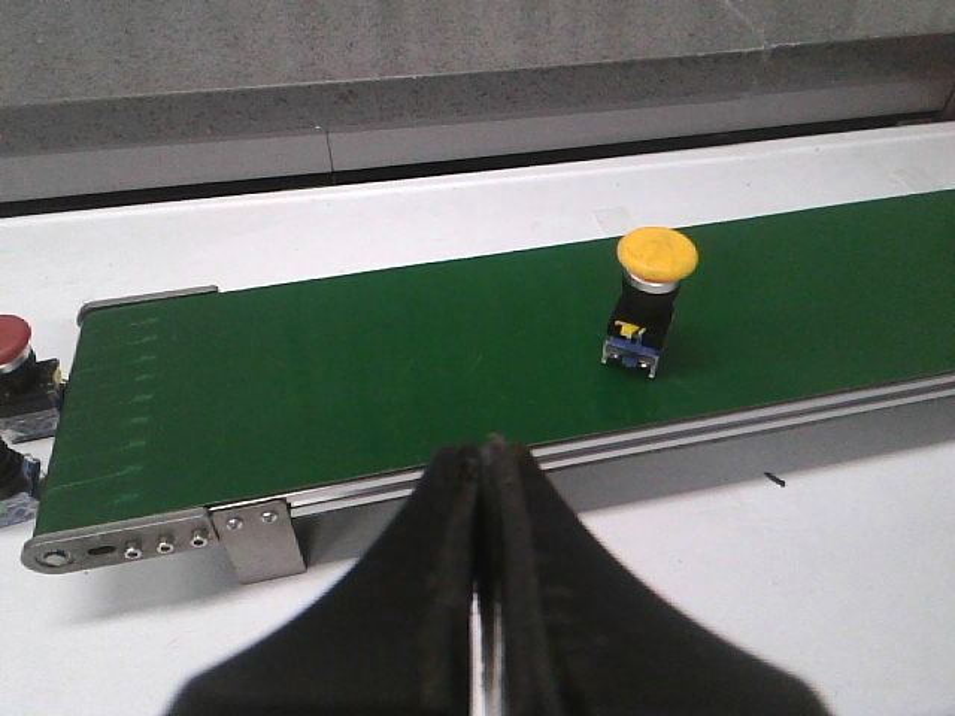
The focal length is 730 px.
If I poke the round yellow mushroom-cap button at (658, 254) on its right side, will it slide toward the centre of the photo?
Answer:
yes
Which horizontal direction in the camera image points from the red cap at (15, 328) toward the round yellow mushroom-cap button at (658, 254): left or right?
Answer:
right
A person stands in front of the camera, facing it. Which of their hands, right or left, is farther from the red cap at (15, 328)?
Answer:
left
